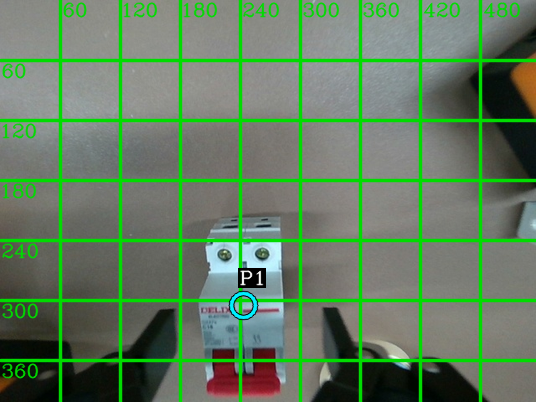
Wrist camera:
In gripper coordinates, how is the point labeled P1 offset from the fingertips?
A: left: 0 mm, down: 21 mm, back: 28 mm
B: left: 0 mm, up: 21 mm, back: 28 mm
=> B
